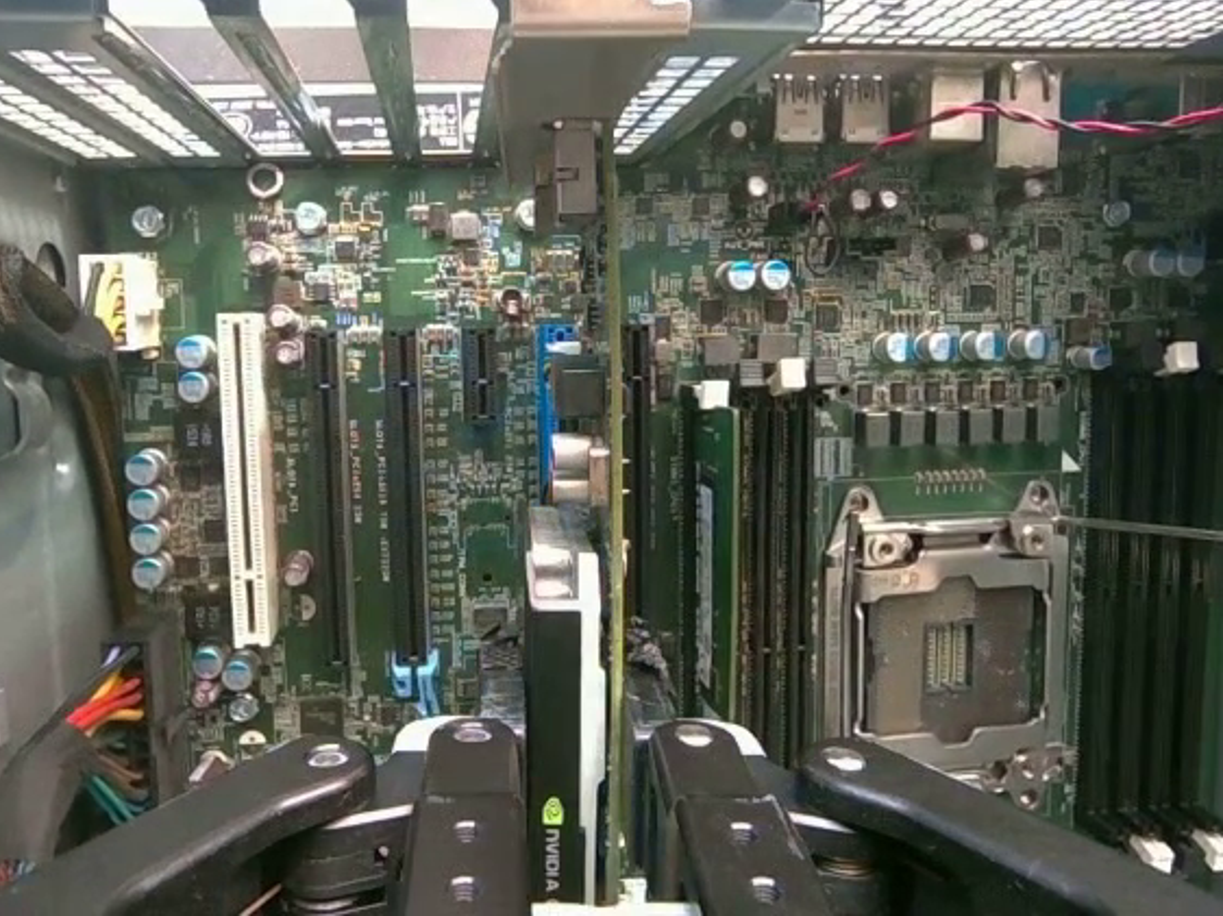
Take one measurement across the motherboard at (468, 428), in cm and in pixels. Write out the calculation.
Real span ≈ 27.6 cm
Edges: (125, 405), (1091, 471)
Span in the image = √((1091 − 125)² + (471 − 405)²) = 968 px
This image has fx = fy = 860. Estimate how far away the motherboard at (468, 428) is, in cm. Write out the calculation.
Distance = focal length × real span ÷ span in the image = 860 × 27.6 ÷ 968 = 24.5 cm
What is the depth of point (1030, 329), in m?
0.245
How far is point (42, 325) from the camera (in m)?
0.166
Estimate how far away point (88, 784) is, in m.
0.186
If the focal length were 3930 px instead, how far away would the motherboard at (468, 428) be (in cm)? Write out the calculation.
Distance = focal length × real span ÷ span in the image = 3930 × 27.6 ÷ 968 = 112.1 cm
